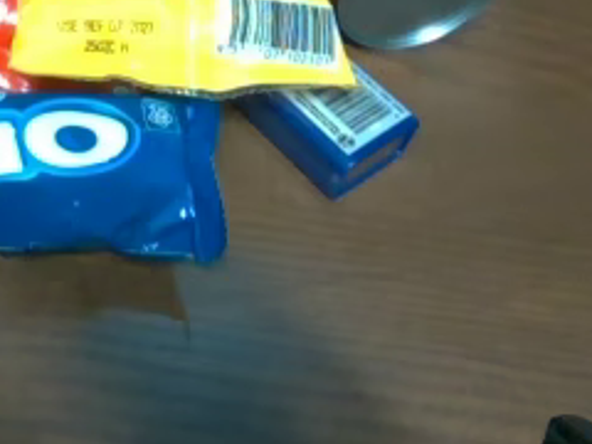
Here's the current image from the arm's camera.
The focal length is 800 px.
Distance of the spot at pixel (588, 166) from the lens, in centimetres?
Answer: 32.8
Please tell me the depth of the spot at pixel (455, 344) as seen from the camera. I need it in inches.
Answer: 10.4
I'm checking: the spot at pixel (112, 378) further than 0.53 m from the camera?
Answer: no
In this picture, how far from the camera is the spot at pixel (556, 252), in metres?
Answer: 0.298
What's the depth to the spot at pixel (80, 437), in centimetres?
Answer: 21.0
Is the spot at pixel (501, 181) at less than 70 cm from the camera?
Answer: yes
